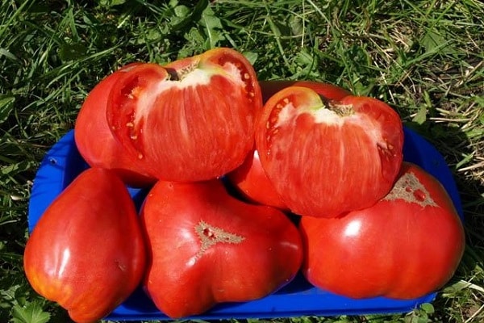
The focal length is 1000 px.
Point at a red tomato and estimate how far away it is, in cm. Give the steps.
Position in the image: (388, 243)
Opposite edges: (302, 270), (459, 219)
Span in the image = √((459 - 302)² + (270 - 219)²) = 165 px
Real span ≈ 11.1 cm
Distance = focal length × real span / span in the image = 1000 × 11.1 / 165 = 67.3 cm
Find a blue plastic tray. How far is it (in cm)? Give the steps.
Position in the image: (273, 303)
Opposite edges: (28, 219), (435, 293)
Span in the image = √((435 - 28)² + (293 - 219)²) = 414 px
Real span ≈ 31.0 cm
Distance = focal length × real span / span in the image = 1000 × 31.0 / 414 = 74.9 cm
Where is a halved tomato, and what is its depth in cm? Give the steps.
Position in the image: (188, 115)
Opposite edges: (112, 129), (260, 98)
Span in the image = √((260 - 112)² + (129 - 98)²) = 151 px
Real span ≈ 10.1 cm
Distance = focal length × real span / span in the image = 1000 × 10.1 / 151 = 66.9 cm
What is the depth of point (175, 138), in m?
0.66
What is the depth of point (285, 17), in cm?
92.9
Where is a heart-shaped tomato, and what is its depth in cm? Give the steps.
Position in the image: (214, 248)
Opposite edges: (148, 240), (301, 257)
Span in the image = √((301 - 148)² + (257 - 240)²) = 154 px
Real span ≈ 10.4 cm
Distance = focal length × real span / span in the image = 1000 × 10.4 / 154 = 67.5 cm
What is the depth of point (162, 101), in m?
0.66
